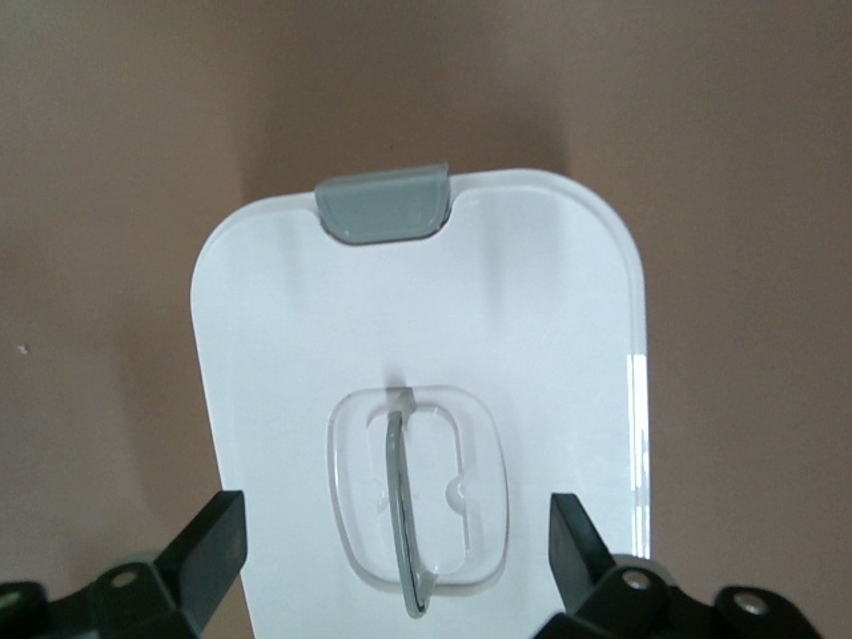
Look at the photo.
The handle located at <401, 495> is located 11.4 cm from the end effector's fingertips.
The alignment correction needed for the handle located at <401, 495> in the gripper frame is 0.5 cm left and 3.8 cm down.
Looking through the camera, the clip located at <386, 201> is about 24.2 cm away.
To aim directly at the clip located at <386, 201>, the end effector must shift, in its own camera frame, up.
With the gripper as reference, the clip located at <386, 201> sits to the left.
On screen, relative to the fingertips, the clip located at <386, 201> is higher.
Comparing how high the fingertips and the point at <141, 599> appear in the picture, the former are higher.
